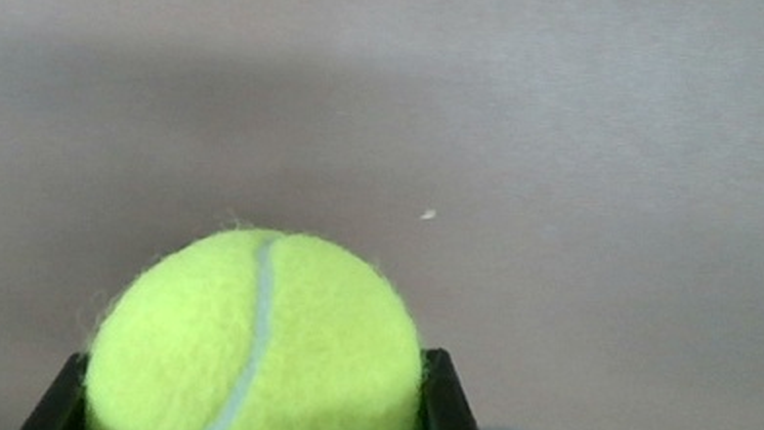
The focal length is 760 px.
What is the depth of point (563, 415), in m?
0.327
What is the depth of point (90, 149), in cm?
35.2
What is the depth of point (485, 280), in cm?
33.0
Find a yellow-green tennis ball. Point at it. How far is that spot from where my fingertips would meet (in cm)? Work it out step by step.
Where the fingertips would meet: at (259, 384), depth: about 16.4 cm
Yellow-green tennis ball: at (254, 368), depth: about 12.8 cm
Ahead = object depth - fingertip depth = 12.8 - 16.4 = -3.6 cm
Right of the fingertips: about 0.2 cm
Down from the fingertips: about -1.6 cm
Distance = sqrt(ahead^2 + right^2 + down^2) = sqrt((-3.6)^2 + 0.2^2 + (-1.6)^2) = 3.9 cm
